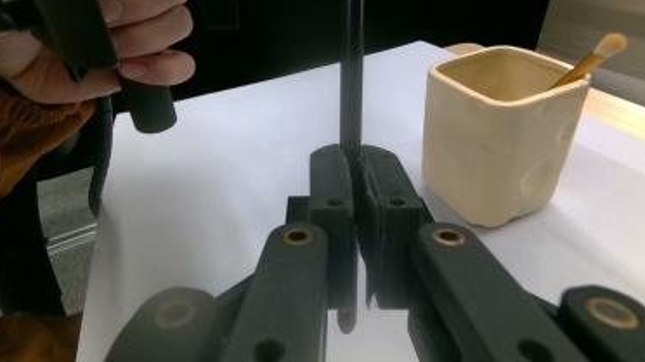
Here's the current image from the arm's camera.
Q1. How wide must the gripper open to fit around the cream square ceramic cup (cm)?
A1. 10.1 cm.

